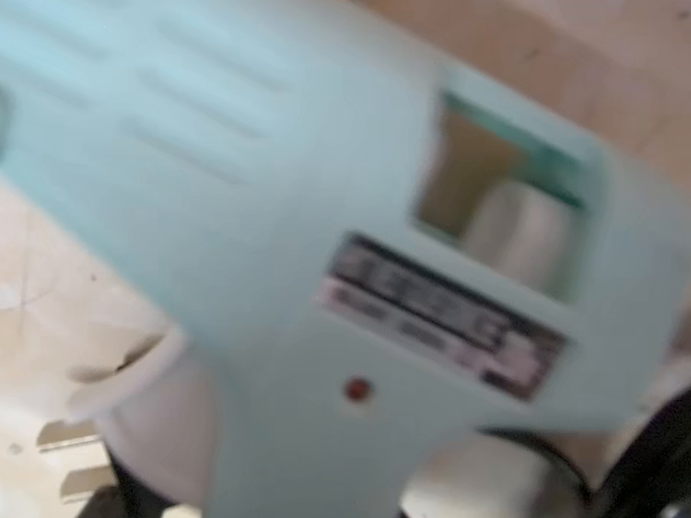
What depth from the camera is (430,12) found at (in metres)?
0.072

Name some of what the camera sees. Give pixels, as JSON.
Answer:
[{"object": "mint-green hot melt glue gun", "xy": [211, 152]}]

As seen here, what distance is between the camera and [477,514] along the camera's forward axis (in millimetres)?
115

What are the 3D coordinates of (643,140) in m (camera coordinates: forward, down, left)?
(0.084, -0.017, -0.042)

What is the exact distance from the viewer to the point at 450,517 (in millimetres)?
115

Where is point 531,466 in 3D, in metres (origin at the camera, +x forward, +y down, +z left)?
(0.110, 0.038, -0.035)

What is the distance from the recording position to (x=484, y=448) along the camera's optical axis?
0.107m

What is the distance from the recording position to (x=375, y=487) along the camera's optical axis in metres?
0.065

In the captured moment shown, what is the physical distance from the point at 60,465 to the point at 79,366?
0.029 m

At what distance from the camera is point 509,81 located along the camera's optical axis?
0.078m

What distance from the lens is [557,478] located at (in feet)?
0.364

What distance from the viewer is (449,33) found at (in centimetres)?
7.4

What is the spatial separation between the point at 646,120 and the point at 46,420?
12.1 cm
